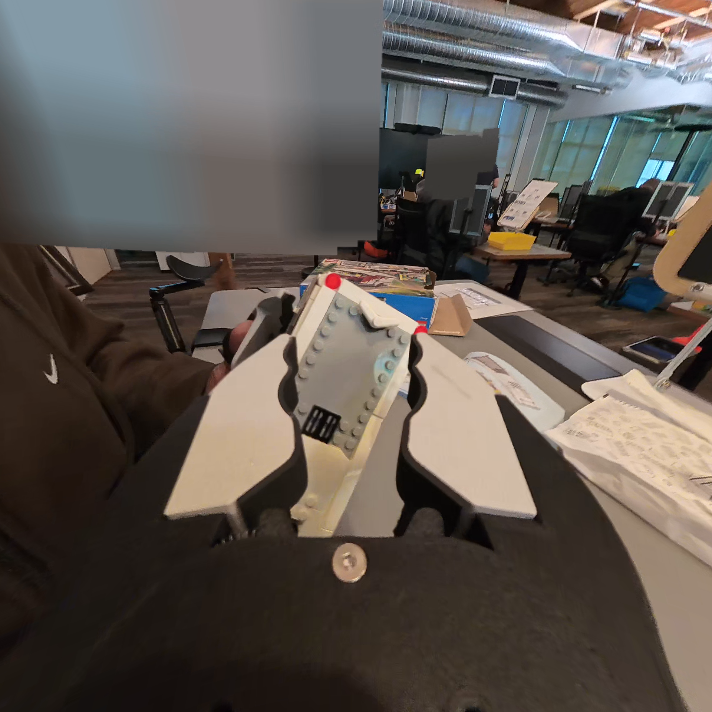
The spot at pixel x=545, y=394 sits 450 millimetres from the camera.
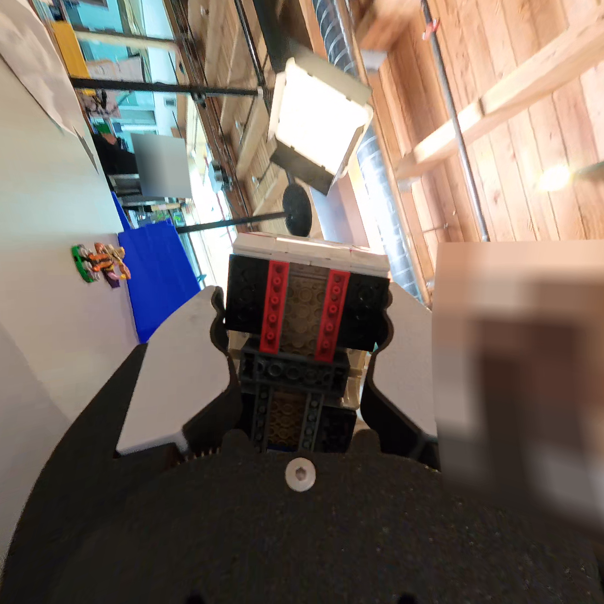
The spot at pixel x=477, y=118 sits 1739 millimetres from the camera.
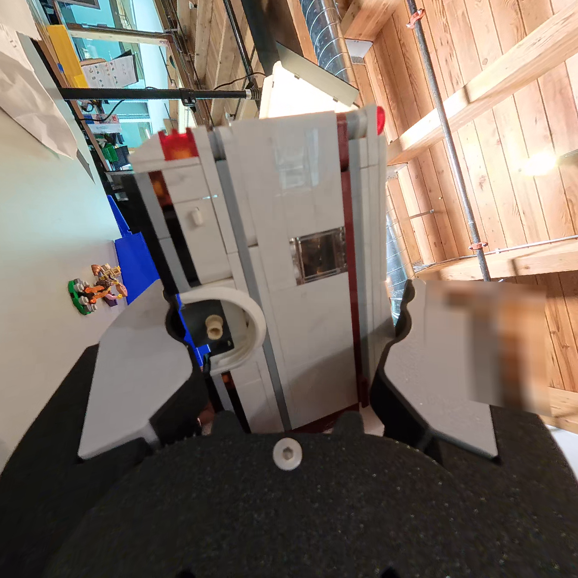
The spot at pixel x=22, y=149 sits 209 millimetres from the camera.
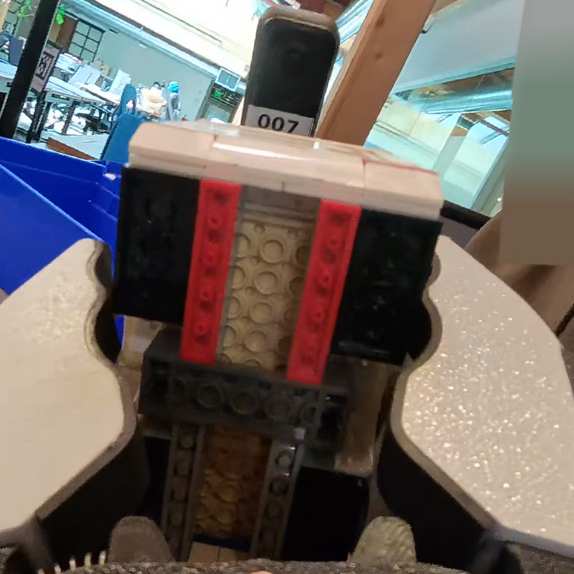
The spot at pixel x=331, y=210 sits 98 millimetres from the camera.
